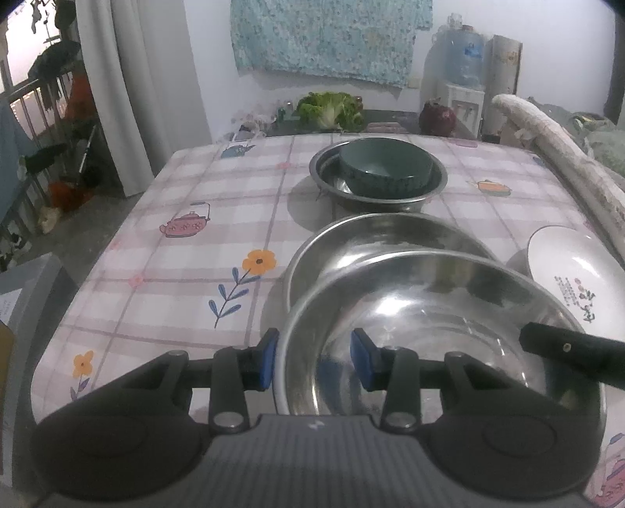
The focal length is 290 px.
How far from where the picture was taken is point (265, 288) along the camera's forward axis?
10.66 inches

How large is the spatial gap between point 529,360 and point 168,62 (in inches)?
73.64

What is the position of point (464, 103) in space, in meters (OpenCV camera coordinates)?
(0.976, -1.047, 1.491)

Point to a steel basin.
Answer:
(324, 172)

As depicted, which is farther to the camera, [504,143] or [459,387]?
[504,143]

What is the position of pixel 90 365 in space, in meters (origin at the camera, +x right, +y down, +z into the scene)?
(-0.222, 0.099, 0.210)

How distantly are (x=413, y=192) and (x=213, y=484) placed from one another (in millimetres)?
310

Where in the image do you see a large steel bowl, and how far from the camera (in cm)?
[438,332], 17.7 cm

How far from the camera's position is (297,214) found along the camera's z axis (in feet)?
1.14

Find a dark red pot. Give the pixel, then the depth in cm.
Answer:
(438,117), 58.4 cm

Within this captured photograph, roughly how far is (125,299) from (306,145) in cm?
39.1

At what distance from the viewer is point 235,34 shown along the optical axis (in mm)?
1533

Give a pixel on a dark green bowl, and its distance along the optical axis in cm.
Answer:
(385, 166), 36.4 cm

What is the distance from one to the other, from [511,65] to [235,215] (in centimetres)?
210.3

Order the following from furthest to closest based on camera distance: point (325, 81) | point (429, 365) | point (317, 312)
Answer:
point (325, 81) → point (317, 312) → point (429, 365)

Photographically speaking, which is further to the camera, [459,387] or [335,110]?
[335,110]

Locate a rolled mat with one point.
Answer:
(563, 152)

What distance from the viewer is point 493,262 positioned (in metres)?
0.18

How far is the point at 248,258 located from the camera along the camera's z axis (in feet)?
0.99

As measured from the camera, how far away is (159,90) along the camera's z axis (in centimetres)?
129.7

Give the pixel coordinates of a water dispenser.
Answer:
(463, 78)

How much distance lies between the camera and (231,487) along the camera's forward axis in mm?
39

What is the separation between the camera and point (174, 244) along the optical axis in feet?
1.07
